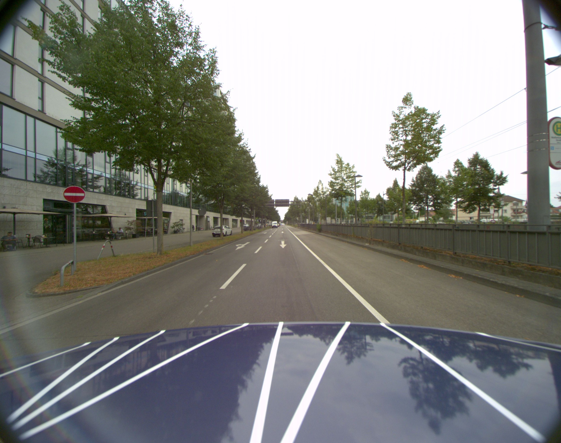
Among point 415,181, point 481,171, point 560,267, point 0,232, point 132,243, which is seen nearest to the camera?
point 560,267

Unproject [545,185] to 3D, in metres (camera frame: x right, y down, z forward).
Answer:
(5.69, -0.82, 4.25)

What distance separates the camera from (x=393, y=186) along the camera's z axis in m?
48.1

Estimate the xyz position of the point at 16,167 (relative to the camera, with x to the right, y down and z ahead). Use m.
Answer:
(-22.97, -4.86, 17.05)

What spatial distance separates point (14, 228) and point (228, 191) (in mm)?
14989

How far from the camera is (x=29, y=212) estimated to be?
43.9 ft

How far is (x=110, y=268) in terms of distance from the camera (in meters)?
7.85

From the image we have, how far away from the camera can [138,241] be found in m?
20.2

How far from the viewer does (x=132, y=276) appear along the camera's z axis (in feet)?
20.9

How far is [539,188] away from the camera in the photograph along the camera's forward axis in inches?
170

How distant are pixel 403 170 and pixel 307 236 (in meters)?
14.4

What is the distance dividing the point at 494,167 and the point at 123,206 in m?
49.5

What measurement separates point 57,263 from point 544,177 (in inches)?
711

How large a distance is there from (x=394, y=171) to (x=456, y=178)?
14.9 meters

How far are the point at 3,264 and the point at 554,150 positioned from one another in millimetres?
20485

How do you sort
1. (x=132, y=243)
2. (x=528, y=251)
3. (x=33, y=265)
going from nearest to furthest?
(x=528, y=251) < (x=33, y=265) < (x=132, y=243)

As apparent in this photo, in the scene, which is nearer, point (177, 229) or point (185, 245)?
point (185, 245)

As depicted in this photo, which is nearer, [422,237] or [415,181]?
[422,237]

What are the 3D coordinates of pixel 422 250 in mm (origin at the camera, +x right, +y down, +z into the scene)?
(5274, 1015, 7356)

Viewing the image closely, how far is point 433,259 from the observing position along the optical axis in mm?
6650

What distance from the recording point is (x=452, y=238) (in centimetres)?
605

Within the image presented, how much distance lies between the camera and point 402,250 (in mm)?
8351

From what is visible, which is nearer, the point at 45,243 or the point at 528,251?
the point at 528,251
